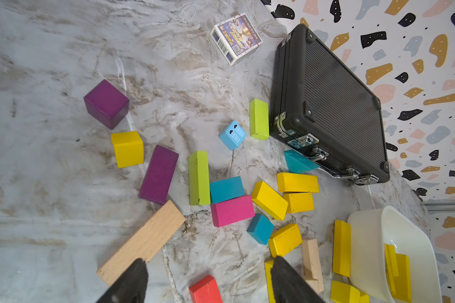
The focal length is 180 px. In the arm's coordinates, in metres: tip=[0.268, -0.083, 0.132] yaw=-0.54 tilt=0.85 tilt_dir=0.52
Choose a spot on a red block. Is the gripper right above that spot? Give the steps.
Red block: at (206, 297)
Going straight down, the gripper lands at: (159, 239)
Gap right in the image ≈ 0.054 m
Gap up in the image ≈ -0.060 m
Image right, in the arm's axes = (cos(yaw), sin(yaw)) = (cos(-0.54), sin(-0.54)) = (0.858, -0.514)
Image up, in the arm's axes = (-sin(yaw), cos(yaw)) = (0.514, 0.858)
Move = gap right × image right + gap up × image up = 0.054 × (0.858, -0.514) + (-0.060) × (0.514, 0.858) = (0.015, -0.079) m
Goal = tip + move = (0.268, -0.083) + (0.015, -0.079) = (0.283, -0.162) m
Length of the move = √(0.015² + (-0.079)²) = 0.080 m
Lined up (within 0.02 m)? 0.080 ≥ 0.02, so no
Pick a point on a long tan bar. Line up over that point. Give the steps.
Long tan bar: at (145, 241)
Going straight down, the gripper lands at: (159, 239)
Gap right in the image ≈ -0.014 m
Gap up in the image ≈ -0.002 m
Image right, in the arm's axes = (cos(yaw), sin(yaw)) = (cos(-0.54), sin(-0.54)) = (0.858, -0.514)
Image up, in the arm's axes = (-sin(yaw), cos(yaw)) = (0.514, 0.858)
Move = gap right × image right + gap up × image up = -0.014 × (0.858, -0.514) + (-0.002) × (0.514, 0.858) = (-0.013, 0.005) m
Goal = tip + move = (0.268, -0.083) + (-0.013, 0.005) = (0.255, -0.078) m
Length of the move = √((-0.013)² + 0.005²) = 0.014 m
Lined up to begin with (within 0.02 m)? 0.014 < 0.02, so yes
